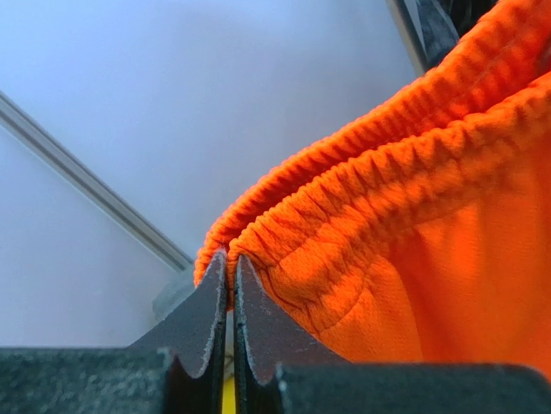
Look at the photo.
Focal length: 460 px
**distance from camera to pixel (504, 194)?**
16.4cm

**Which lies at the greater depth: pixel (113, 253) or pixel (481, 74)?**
pixel (113, 253)

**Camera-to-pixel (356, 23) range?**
76.2cm

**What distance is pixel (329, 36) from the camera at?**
76.4cm

